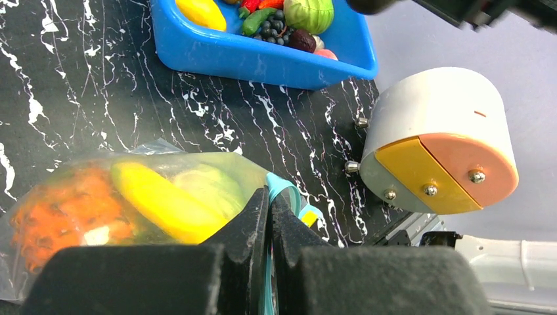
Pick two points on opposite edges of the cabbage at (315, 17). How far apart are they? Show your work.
True span ≈ 9.1 cm
Endpoints: (285, 17), (333, 17)
Span in the image = 333 − 285 = 48 px
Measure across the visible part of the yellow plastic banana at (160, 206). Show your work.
True span ≈ 3.4 cm
Endpoints: (151, 221), (174, 186)
Span in the image = √((174 − 151)² + (221 − 186)²) = 42 px
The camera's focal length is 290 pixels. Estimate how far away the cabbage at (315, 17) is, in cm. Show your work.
Depth = focal length × true span / span in the image = 290 × 9.1 / 48 = 55.0 cm
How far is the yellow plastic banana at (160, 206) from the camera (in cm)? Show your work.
Depth = focal length × true span / span in the image = 290 × 3.4 / 42 = 23.5 cm
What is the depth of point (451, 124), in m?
0.423
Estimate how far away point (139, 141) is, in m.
0.357
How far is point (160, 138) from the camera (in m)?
0.374
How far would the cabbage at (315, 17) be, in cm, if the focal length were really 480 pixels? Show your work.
Depth = focal length × true span / span in the image = 480 × 9.1 / 48 = 91.0 cm
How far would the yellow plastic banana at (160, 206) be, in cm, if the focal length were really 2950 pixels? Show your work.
Depth = focal length × true span / span in the image = 2950 × 3.4 / 42 = 238.8 cm
